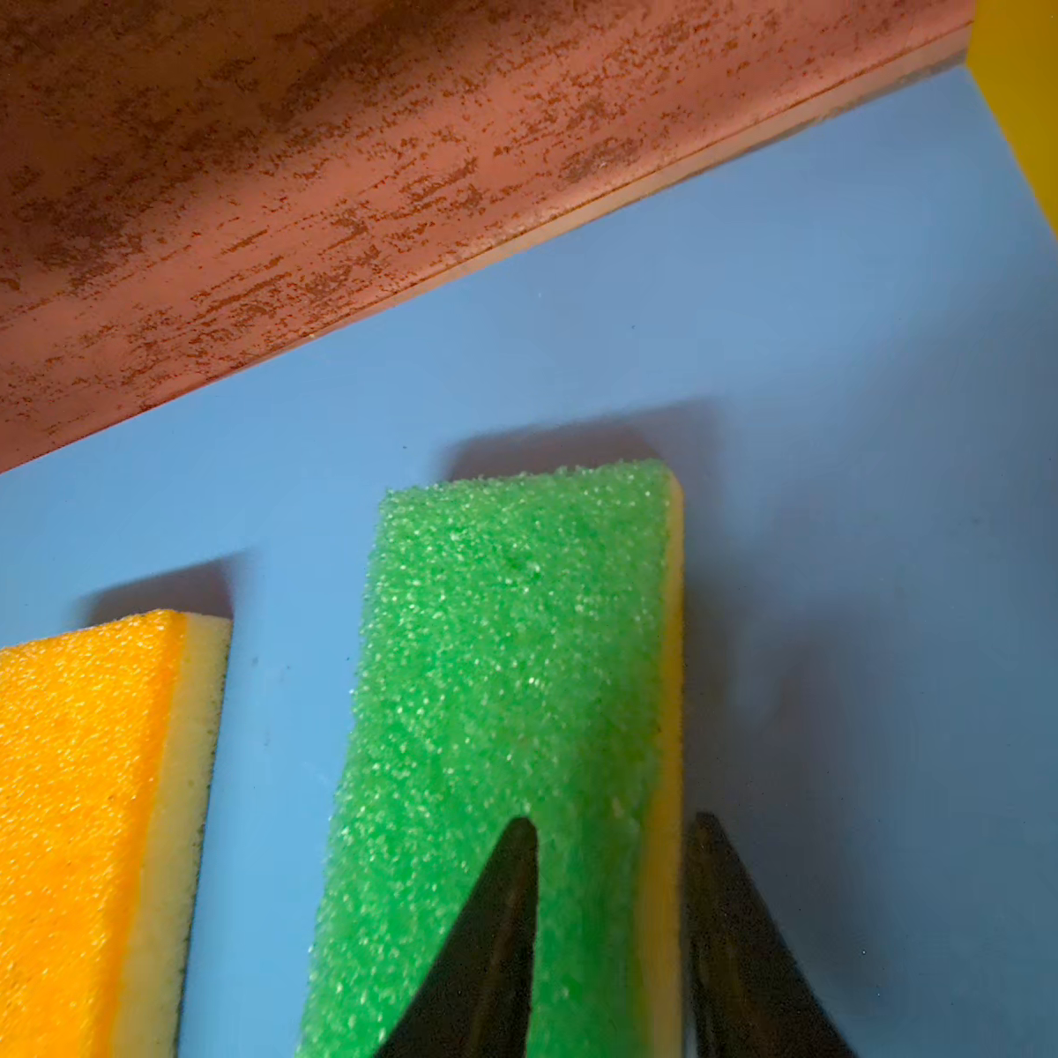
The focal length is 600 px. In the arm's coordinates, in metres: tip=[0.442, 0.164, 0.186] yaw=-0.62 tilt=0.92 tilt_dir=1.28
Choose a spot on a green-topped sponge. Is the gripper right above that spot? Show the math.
Green-topped sponge: pixel (507, 686)
Where the gripper would land: (610, 848)
Error right in the image ≈ -0.020 m
Error up in the image ≈ 0.026 m
Image right, in the arm's axes = (cos(yaw), sin(yaw)) = (cos(-0.62), sin(-0.62)) = (0.814, -0.581)
Image up, in the arm's axes = (-sin(yaw), cos(yaw)) = (0.581, 0.814)
Move = error right * image right + error up * image up = -0.020 * (0.814, -0.581) + 0.026 * (0.581, 0.814) = (-0.001, 0.033) m
Goal = tip + move = (0.442, 0.164) + (-0.001, 0.033) = (0.441, 0.197) m
Distance to move = sqrt((-0.001)^2 + 0.033^2) = 0.033 m
Lined up (within 0.02 m)? 0.033 >= 0.02, so no
